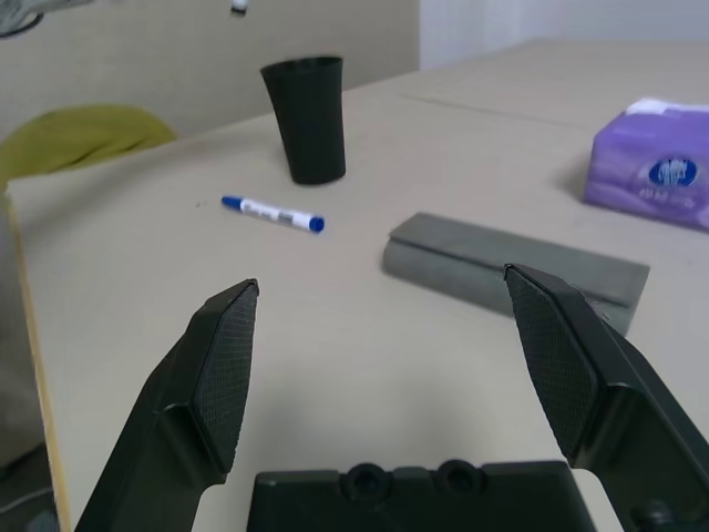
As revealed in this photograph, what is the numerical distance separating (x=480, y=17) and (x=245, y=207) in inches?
45.00

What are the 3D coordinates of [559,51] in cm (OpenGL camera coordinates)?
(45.4, 46.1, -92.6)

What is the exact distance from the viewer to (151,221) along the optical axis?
447mm

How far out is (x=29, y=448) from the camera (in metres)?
1.165

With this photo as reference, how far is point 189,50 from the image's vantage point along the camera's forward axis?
0.976 meters

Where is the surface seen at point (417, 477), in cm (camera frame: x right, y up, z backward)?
(1.0, -3.0, -6.2)

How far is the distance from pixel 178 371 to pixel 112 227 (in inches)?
16.45

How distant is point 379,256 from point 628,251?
18.3 cm

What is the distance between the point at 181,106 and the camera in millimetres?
997

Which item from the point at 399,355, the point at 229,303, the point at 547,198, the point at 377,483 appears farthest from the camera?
the point at 547,198

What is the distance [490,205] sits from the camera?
39.4cm

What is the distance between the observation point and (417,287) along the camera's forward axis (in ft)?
1.012

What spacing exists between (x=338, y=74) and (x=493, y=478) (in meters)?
0.429

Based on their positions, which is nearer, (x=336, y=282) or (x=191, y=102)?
(x=336, y=282)

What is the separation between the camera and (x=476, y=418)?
0.217 meters

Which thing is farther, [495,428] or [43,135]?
[43,135]

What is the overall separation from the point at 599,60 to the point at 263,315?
86.9 centimetres

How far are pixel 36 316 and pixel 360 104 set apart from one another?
0.575 meters

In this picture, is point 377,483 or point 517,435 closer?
point 377,483

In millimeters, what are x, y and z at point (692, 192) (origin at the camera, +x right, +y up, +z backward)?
(251, 54, -315)

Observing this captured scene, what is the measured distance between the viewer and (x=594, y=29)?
3.310ft

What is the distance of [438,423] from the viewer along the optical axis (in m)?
0.216

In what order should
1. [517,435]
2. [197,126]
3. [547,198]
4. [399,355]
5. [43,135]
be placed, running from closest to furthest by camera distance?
[517,435], [399,355], [547,198], [43,135], [197,126]
